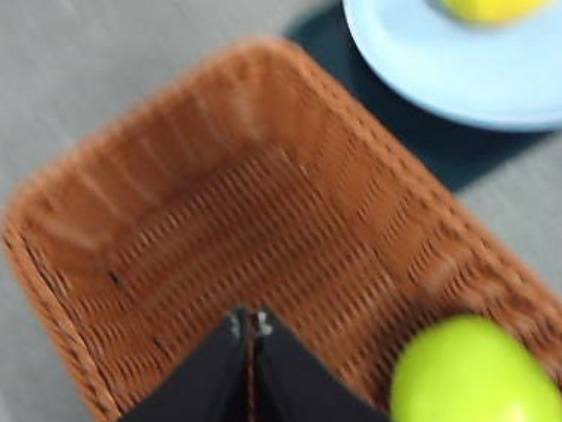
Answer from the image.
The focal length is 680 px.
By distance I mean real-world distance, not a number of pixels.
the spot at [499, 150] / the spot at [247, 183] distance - 15.0 centimetres.
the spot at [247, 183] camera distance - 41.5 centimetres.
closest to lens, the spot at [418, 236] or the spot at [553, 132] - The spot at [418, 236].
